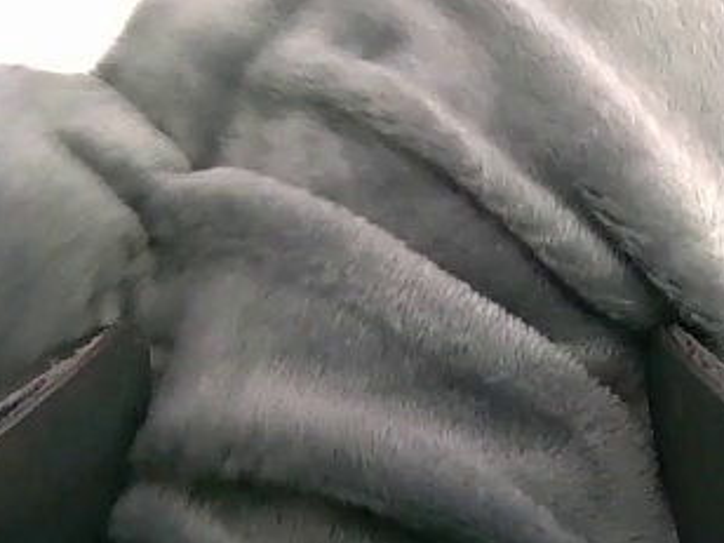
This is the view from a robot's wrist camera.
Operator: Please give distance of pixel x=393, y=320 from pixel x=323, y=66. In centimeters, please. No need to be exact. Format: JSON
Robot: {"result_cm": 4}
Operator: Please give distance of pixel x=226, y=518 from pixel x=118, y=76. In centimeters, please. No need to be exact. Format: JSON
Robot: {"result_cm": 7}
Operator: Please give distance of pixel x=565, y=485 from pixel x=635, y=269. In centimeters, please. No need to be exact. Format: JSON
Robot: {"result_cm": 3}
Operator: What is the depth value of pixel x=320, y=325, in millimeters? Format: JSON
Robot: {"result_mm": 128}
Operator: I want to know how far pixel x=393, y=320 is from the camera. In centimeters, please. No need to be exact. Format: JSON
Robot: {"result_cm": 12}
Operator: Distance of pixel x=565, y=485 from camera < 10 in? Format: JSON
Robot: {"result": true}
